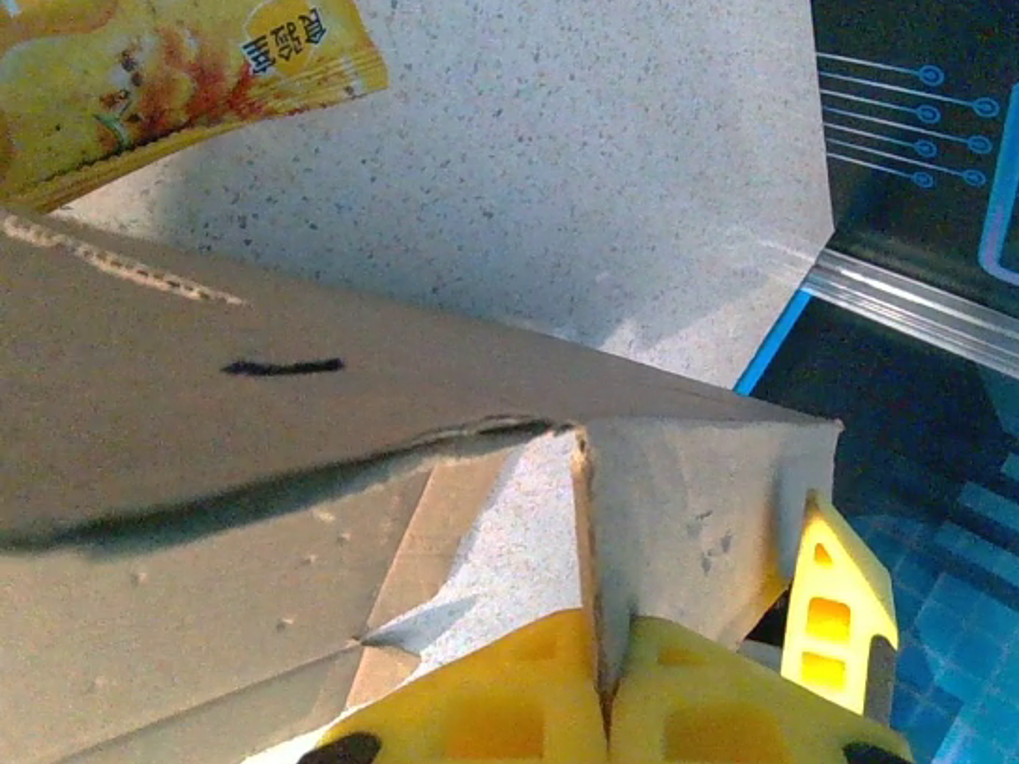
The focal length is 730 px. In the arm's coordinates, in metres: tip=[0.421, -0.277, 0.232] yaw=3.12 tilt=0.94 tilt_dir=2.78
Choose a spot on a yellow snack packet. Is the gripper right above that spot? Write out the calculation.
Yellow snack packet: pixel (169, 47)
Going straight down, the gripper lands at: (10, 212)
Gap right in the image ≈ 0.052 m
Gap up in the image ≈ 0.026 m
Image right, in the arm's axes = (cos(yaw), sin(yaw)) = (cos(3.12), sin(3.12)) = (-1.000, 0.022)
Image up, in the arm's axes = (-sin(yaw), cos(yaw)) = (-0.022, -1.000)
Move = gap right * image right + gap up * image up = 0.052 * (-1.000, 0.022) + 0.026 * (-0.022, -1.000) = (-0.053, -0.025) m
Target = tip + move = (0.421, -0.277) + (-0.053, -0.025) = (0.368, -0.302) m
Distance to move = sqrt((-0.053)^2 + (-0.025)^2) = 0.059 m
Lined up (within 0.02 m)? 0.059 >= 0.02, so no
